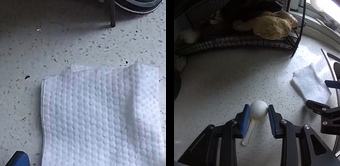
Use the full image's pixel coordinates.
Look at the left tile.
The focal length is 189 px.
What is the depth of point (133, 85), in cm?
12.0
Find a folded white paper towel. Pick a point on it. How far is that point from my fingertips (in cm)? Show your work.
Where the fingertips would meet: at (102, 151), depth: about 12.9 cm
Folded white paper towel: at (100, 137), depth: about 11.9 cm
Ahead = object depth - fingertip depth = 11.9 - 12.9 = -1.0 cm
Right of the fingertips: about -0.2 cm
Down from the fingertips: about -1.3 cm
Distance = sqrt(ahead^2 + right^2 + down^2) = sqrt((-1.0)^2 + (-0.2)^2 + (-1.3)^2) = 1.7 cm
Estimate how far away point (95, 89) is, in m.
0.126
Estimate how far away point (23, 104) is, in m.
0.136
